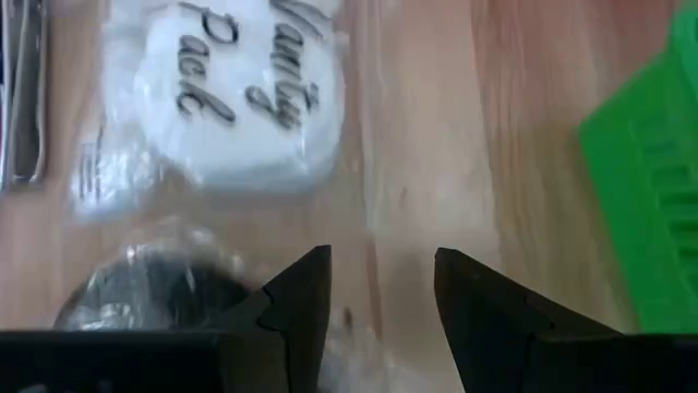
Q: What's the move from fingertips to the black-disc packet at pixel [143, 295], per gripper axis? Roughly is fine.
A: Left 8 centimeters, down 2 centimeters, forward 0 centimeters
